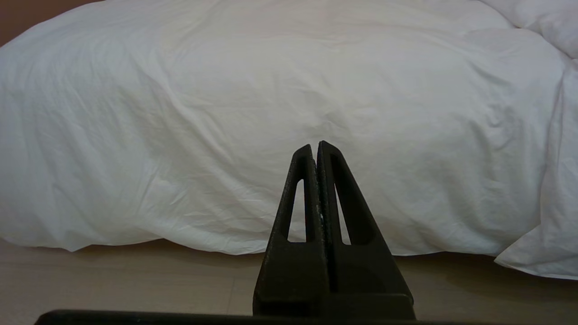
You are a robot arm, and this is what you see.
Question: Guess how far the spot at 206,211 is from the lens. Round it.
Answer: 0.62 m.

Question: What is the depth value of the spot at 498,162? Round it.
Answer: 0.52 m.

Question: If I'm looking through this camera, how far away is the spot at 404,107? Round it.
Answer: 0.51 m.

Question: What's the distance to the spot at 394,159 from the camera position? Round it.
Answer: 0.52 m.

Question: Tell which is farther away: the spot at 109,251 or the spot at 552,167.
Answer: The spot at 109,251.

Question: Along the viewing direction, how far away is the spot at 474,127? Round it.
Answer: 0.50 m.

